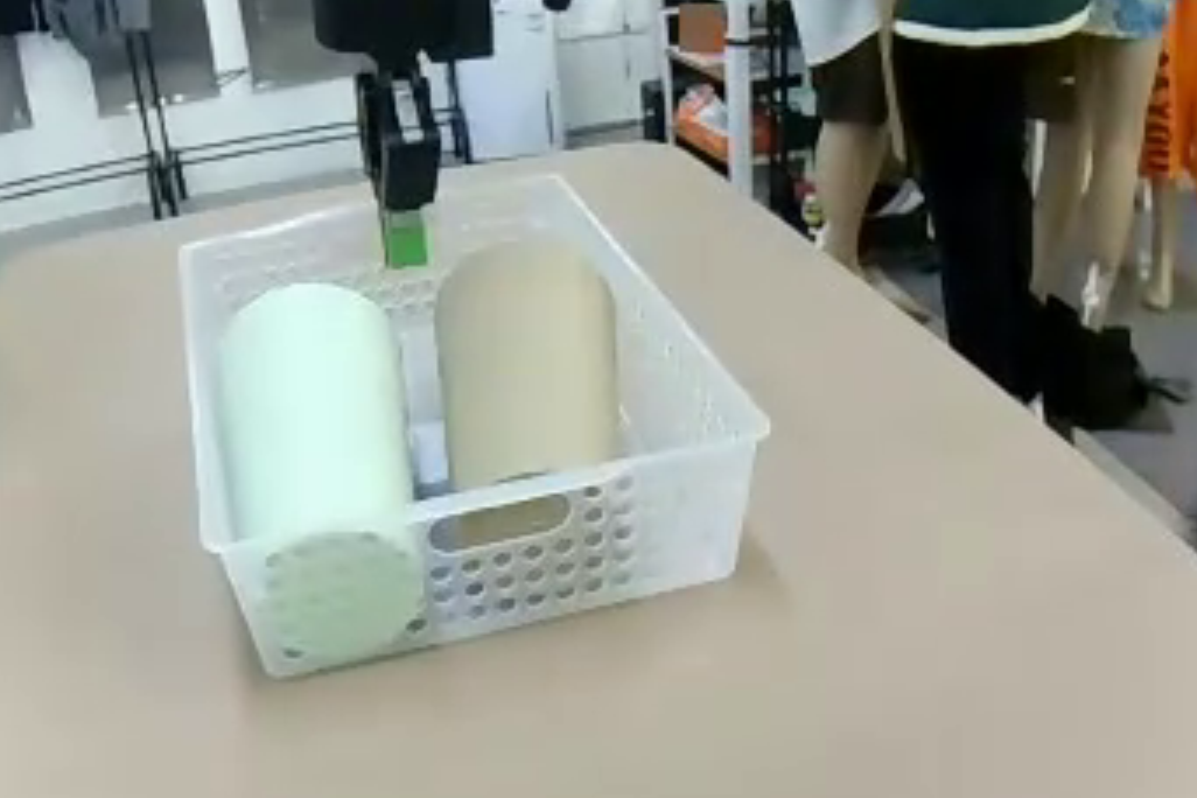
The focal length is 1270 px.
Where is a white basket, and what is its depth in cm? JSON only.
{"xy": [642, 526], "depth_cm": 47.2}
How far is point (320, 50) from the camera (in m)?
3.702
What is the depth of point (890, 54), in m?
1.881
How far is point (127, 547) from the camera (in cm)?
57.6
